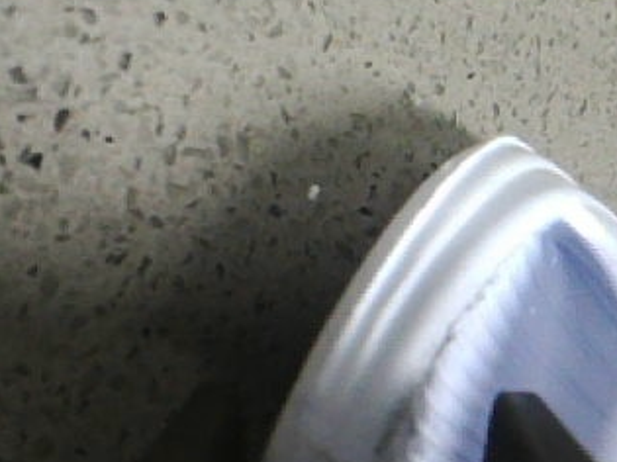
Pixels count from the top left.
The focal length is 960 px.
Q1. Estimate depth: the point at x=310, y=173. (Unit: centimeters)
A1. 16 cm, roughly.

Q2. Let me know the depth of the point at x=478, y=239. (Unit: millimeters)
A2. That's 143 mm.

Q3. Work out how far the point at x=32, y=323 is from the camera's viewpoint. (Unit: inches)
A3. Approximately 5 in.

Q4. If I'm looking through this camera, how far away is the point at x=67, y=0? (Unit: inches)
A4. Maybe 5 in.

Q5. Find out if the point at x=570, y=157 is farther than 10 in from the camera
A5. No.

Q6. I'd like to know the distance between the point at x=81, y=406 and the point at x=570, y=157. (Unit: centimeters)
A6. Best guess: 12 cm.

